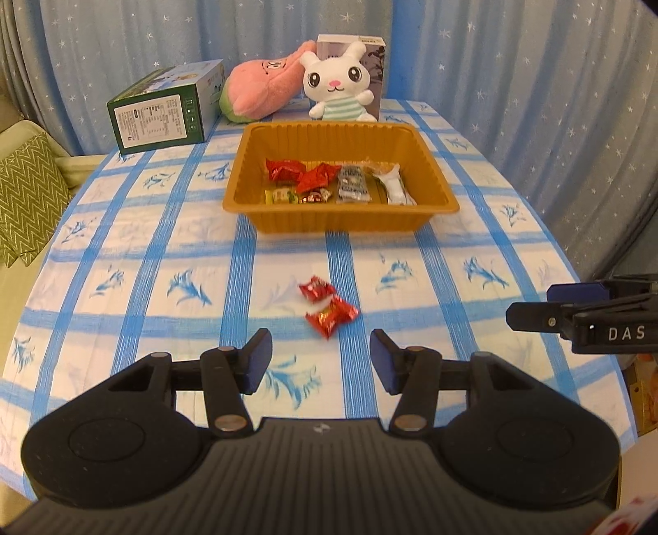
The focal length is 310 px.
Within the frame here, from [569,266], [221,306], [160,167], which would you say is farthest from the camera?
[160,167]

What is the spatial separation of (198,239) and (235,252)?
60 mm

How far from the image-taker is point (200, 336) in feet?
0.946

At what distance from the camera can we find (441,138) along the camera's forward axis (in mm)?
583

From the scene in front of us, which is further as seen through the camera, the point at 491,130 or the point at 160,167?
the point at 491,130

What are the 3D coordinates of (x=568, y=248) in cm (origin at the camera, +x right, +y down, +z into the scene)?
(105.9, -5.3, 99.9)

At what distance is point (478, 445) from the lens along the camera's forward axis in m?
0.048

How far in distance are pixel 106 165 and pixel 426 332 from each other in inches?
25.87

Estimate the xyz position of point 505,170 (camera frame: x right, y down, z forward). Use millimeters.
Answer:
(580, -285, 816)

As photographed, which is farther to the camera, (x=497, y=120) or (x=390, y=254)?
(x=497, y=120)

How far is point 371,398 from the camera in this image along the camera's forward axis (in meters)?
0.253

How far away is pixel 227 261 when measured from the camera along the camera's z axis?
35.4cm

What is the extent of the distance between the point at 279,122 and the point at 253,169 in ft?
0.327

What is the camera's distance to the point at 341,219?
36.2cm

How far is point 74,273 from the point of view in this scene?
1.079 feet

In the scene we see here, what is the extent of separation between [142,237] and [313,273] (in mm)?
247

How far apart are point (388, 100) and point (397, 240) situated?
547 millimetres

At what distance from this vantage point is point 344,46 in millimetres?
486

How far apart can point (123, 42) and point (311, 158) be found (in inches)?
34.30

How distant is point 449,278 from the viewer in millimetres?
344

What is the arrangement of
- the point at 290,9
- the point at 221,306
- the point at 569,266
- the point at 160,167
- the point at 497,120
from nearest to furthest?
the point at 221,306
the point at 569,266
the point at 160,167
the point at 290,9
the point at 497,120

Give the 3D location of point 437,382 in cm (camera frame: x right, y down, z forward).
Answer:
(3.2, 3.4, 7.6)
